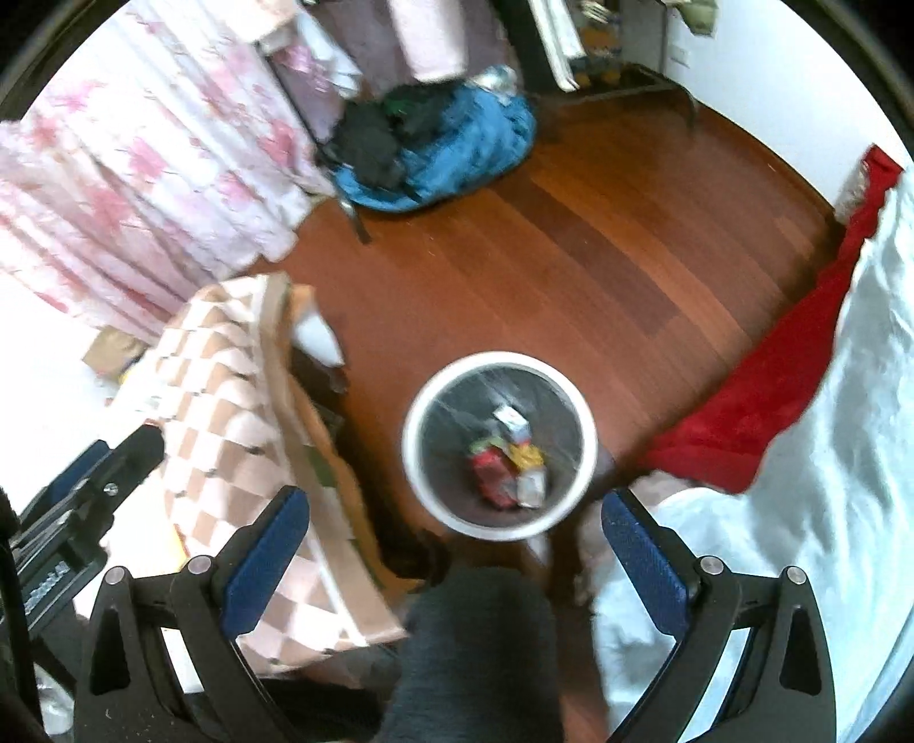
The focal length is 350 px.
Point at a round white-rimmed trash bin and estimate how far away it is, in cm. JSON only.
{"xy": [413, 463], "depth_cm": 46.3}
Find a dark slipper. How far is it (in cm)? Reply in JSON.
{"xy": [416, 556], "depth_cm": 65.7}
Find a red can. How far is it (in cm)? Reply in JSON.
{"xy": [493, 470], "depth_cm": 57.4}
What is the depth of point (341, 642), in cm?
27.1
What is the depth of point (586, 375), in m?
0.72
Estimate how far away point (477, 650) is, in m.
0.23
